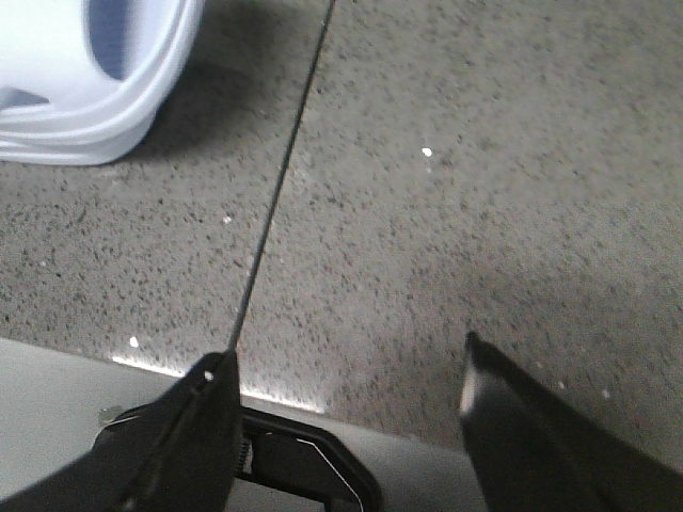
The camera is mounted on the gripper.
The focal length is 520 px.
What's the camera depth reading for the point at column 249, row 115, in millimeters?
296mm
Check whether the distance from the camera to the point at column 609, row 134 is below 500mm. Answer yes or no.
Yes
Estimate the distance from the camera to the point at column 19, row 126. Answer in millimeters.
250mm
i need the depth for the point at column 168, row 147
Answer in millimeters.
297mm
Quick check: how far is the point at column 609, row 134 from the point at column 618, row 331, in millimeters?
100mm
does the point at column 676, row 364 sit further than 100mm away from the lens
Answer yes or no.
Yes
